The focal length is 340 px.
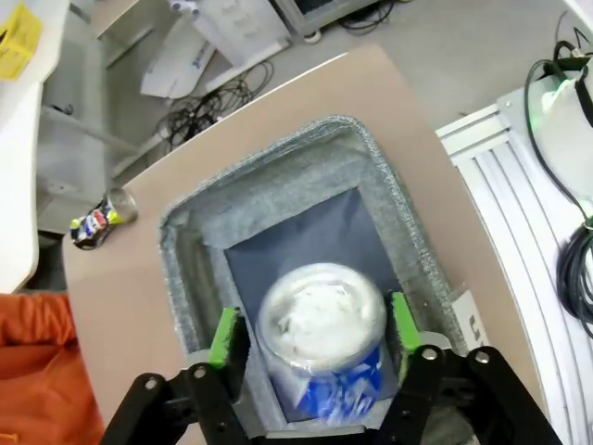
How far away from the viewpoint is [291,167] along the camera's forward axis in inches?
12.41

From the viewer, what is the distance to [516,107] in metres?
0.392

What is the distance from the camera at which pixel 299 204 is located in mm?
338

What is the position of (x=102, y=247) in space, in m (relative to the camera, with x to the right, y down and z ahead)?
(-0.298, 0.031, 0.456)

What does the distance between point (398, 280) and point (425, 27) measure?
135.6 centimetres

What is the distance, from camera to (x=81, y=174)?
1.551 meters

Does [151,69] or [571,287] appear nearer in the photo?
[571,287]

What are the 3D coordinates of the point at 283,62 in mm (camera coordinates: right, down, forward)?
(-58, -757, 1416)

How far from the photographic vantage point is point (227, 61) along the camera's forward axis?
154.0cm

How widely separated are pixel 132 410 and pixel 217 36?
1.501 m

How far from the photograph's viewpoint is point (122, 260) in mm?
435

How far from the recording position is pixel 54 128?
1.413m

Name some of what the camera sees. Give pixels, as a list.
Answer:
- blue-and-white can (324, 338)
- basket (371, 175)

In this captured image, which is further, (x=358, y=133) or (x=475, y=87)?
(x=475, y=87)

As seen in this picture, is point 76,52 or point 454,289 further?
point 76,52

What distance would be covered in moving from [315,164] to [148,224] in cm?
24.9

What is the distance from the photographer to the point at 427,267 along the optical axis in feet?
0.718

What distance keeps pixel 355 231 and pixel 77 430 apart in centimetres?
54.2
